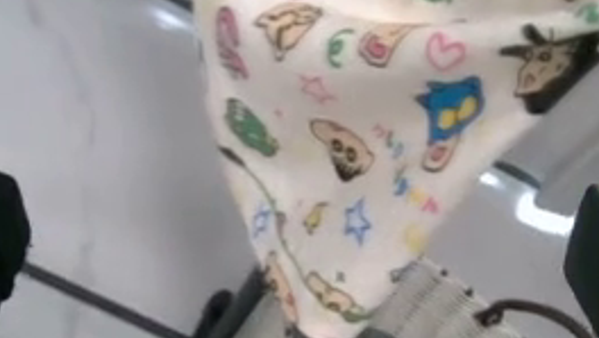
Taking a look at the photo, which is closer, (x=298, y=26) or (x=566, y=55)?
(x=566, y=55)

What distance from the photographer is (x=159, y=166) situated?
50.09 inches

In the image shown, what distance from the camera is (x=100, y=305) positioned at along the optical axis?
42.71 inches

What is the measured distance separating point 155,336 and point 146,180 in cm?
28.5

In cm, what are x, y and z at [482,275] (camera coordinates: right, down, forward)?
(36.1, 21.3, 147.8)

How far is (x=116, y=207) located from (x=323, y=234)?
0.781 metres

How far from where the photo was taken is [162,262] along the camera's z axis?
1169mm

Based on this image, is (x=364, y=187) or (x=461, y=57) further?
(x=364, y=187)

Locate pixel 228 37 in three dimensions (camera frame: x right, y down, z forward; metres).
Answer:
(-0.047, -0.086, 0.490)

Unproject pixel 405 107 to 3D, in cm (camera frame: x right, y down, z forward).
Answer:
(5.5, -3.2, 39.5)

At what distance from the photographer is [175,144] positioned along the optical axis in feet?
4.304

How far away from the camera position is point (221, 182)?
4.293 ft

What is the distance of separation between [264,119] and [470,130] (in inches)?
6.35

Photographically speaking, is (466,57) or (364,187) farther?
(364,187)

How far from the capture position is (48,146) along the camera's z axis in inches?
47.37

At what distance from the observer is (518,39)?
32.5cm

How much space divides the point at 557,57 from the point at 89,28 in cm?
119.3

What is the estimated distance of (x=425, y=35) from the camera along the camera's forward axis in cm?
35.7

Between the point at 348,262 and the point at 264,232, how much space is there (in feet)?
0.325

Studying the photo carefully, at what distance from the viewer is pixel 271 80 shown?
457mm

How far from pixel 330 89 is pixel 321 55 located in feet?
0.074
